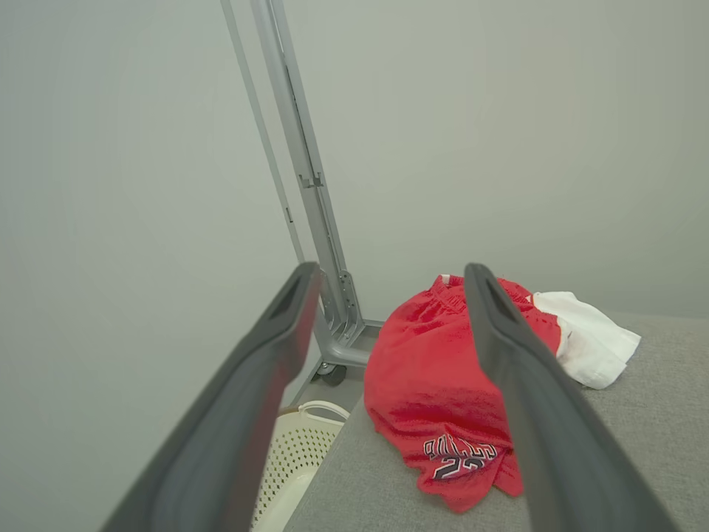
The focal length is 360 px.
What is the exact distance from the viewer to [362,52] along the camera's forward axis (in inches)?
25.20

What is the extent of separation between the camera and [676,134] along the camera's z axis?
0.491 m

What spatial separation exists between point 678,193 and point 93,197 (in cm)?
82.1

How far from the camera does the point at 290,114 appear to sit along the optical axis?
0.734 metres

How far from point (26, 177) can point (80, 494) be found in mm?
344

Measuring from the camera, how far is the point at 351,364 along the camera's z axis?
2.660ft

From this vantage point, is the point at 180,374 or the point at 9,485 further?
the point at 180,374

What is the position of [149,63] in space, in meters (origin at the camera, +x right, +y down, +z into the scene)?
(-0.269, -0.265, 0.469)

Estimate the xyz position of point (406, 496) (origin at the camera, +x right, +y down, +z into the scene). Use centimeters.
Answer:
(4.1, 18.0, 28.1)

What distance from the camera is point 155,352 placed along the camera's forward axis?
1.586ft

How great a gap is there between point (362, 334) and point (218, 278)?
1.452 feet

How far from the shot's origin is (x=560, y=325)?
1.142 ft

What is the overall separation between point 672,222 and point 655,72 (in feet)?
0.788

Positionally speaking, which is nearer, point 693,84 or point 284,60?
point 693,84

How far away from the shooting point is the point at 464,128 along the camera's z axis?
62.7cm

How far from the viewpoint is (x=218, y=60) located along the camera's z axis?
57.2 centimetres

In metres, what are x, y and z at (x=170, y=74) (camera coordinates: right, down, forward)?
(-0.255, -0.267, 0.498)

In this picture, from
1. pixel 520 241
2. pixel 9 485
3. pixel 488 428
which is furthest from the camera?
pixel 520 241

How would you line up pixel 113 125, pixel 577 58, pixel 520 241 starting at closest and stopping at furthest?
pixel 113 125 < pixel 577 58 < pixel 520 241

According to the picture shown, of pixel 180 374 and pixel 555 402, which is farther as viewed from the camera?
pixel 180 374

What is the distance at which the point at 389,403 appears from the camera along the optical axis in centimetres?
31.1

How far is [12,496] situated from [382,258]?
2.212 feet

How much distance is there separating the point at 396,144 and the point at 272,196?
261 mm
